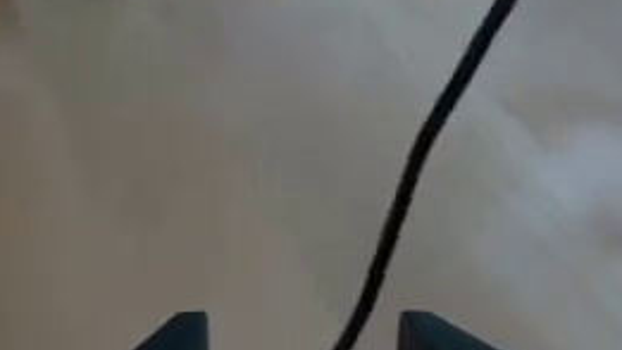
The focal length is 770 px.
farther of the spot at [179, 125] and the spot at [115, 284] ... The spot at [179, 125].
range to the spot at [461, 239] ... 20.1 centimeters.
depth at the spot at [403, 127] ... 23.1 centimeters.
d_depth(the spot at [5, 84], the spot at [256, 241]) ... 3.0 centimeters.
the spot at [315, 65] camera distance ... 24.8 centimeters.
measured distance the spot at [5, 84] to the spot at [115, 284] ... 8.2 centimeters.
